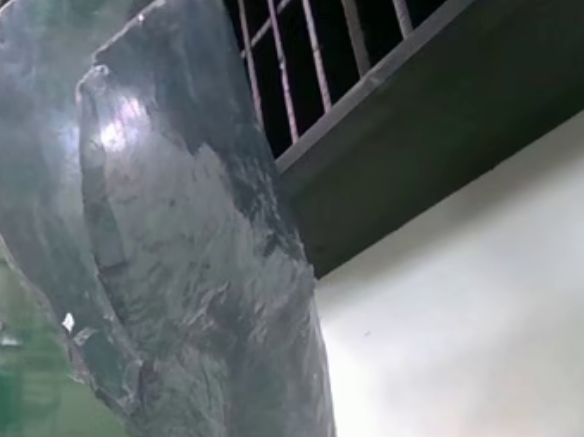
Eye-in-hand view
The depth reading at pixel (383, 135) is 46.3 centimeters.
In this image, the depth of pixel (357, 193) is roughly 52.3 centimeters.
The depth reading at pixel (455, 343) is 51.5 centimeters.
